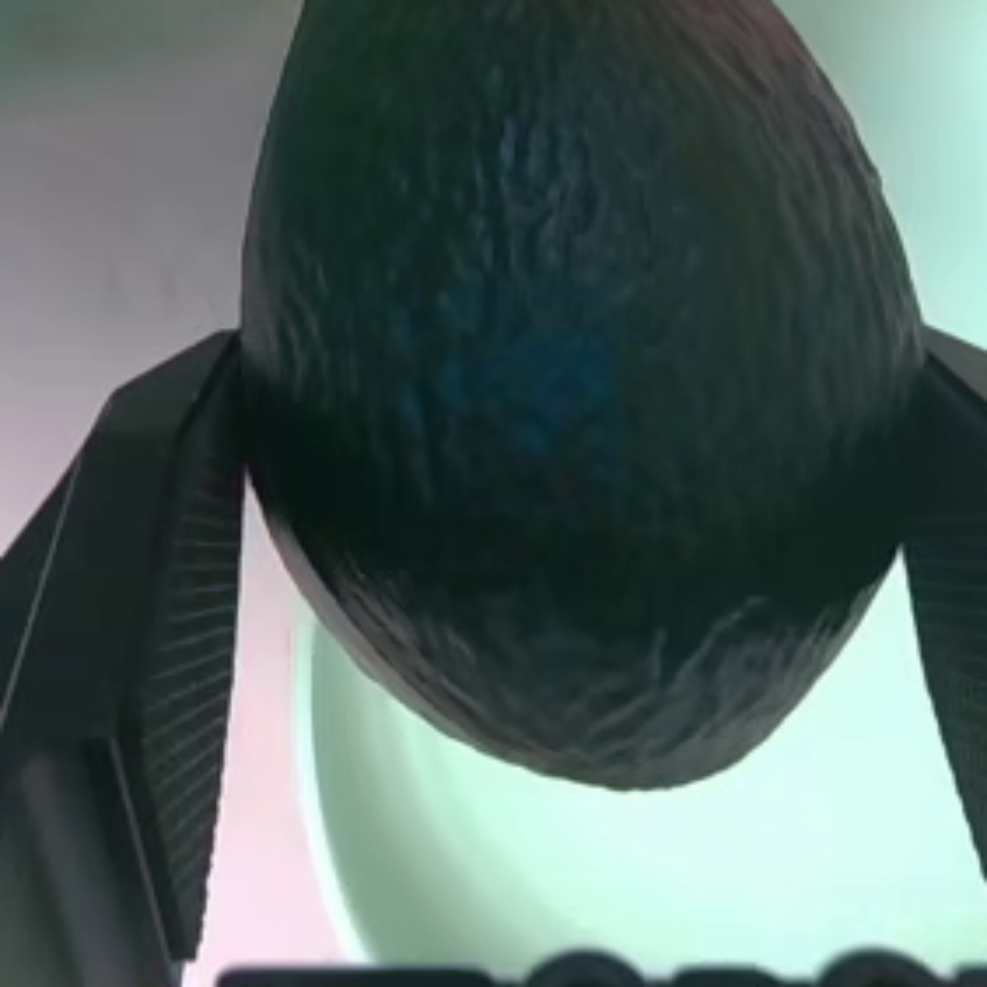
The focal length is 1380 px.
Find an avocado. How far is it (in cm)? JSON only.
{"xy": [582, 316], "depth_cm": 9.5}
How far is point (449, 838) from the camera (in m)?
0.196
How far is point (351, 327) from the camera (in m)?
0.099
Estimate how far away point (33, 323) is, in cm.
17.4
